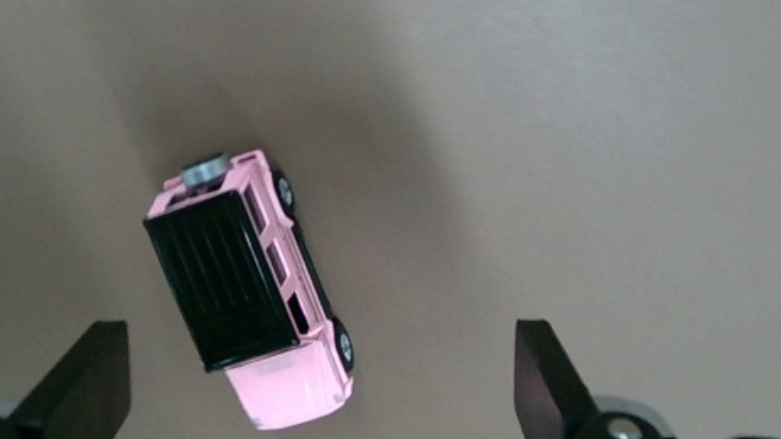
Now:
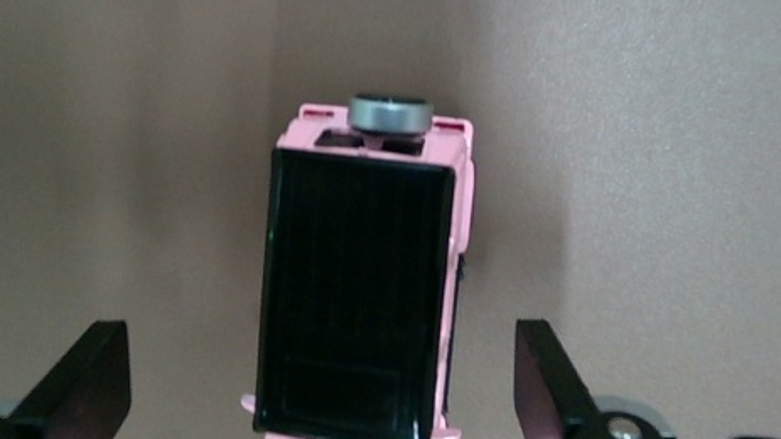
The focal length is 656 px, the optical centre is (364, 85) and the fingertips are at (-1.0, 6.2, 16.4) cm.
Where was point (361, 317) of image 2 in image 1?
[228, 287]
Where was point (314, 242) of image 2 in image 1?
[186, 261]
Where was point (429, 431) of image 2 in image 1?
[292, 328]
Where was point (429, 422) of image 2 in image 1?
[289, 323]
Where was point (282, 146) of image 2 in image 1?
[149, 217]
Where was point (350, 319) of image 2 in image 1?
[223, 291]
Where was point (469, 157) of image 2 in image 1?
[265, 169]
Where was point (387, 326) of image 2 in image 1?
[243, 285]
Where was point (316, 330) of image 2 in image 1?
[209, 305]
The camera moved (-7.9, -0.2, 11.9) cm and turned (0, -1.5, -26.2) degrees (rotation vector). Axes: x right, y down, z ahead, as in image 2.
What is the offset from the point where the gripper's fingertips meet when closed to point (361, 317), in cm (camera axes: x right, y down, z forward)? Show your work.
Match in image 1: (228, 287)
Lens distortion: small
Corrected for the turn = (228, 287) rotated by (0, 1.5, 26.2) degrees = (171, 209)
Parallax in x = 171 - 361 = -190 px
Pixels from centre = 171 - 364 = -193 px
Depth = (focal length * move right - pixels from centre * move ahead) / parallax = (656 * (-7.9) - (-193) * 11.9) / (-190) = (-5182.4 - (-2296.7)) / (-190) = -2885.7 / (-190) = 15.2 cm
Right of the camera = (x - centre x) * depth / focal length = (361 - 364) * 15.2 / 656 = -0.1 cm
Down from the camera = (y - centre y) * depth / focal length = (317 - 85) * 15.2 / 656 = 5.4 cm
Offset = (right, down, depth) - fingertips = (-0.1, 5.4, 15.2) - (-1.0, 6.2, 16.4) = (0.9, -0.8, -1.2) cm
If I closed now, would that point be between the fingertips? yes
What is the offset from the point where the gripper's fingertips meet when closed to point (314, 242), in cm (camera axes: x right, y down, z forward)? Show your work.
Match in image 1: (186, 261)
Lens distortion: small
Corrected for the turn = (186, 261) rotated by (0, 1.5, 26.2) degrees = (145, 168)
Parallax in x = 145 - 314 = -169 px
Pixels from centre = 145 - 364 = -219 px
Depth = (focal length * move right - pixels from centre * move ahead) / parallax = (656 * (-7.9) - (-219) * 11.9) / (-169) = (-5182.4 - (-2606.1)) / (-169) = -2576.3 / (-169) = 15.2 cm
Right of the camera = (x - centre x) * depth / focal length = (314 - 364) * 15.2 / 656 = -1.2 cm
Down from the camera = (y - centre y) * depth / focal length = (242 - 85) * 15.2 / 656 = 3.6 cm
Offset = (right, down, depth) - fingertips = (-1.2, 3.6, 15.2) - (-1.0, 6.2, 16.4) = (-0.2, -2.6, -1.2) cm
If I closed now, would that point be between the fingertips? no
